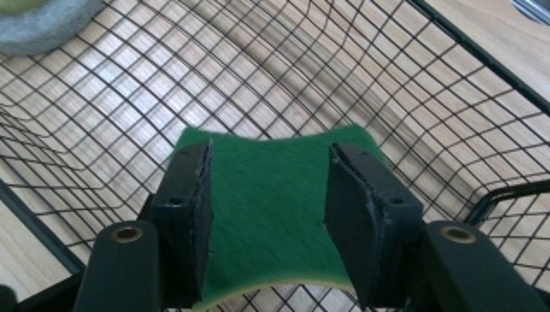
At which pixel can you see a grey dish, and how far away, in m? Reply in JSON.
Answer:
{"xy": [38, 23], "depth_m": 0.176}

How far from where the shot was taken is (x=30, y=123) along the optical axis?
18.4cm

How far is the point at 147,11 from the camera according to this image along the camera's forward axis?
207mm

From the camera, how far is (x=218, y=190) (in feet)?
0.528

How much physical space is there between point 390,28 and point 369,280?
0.183m

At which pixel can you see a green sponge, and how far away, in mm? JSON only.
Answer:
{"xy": [264, 218], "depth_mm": 161}

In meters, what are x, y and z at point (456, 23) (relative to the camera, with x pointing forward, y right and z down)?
(0.230, 0.106, -0.079)

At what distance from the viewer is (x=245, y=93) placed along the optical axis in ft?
0.665

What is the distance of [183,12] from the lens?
20.9 centimetres

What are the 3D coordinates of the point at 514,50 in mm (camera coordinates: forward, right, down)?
(231, 139, -62)

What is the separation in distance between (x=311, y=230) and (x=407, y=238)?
0.090 meters

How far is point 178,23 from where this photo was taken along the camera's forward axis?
0.679 ft

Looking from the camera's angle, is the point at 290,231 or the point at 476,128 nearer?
the point at 290,231

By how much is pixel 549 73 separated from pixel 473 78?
4.7 centimetres

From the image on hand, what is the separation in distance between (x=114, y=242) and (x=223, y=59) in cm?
15.6

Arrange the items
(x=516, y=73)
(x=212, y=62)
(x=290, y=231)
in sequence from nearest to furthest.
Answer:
1. (x=290, y=231)
2. (x=212, y=62)
3. (x=516, y=73)

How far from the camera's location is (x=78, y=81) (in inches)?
7.55

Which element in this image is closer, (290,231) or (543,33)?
(290,231)

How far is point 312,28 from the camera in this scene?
0.217m
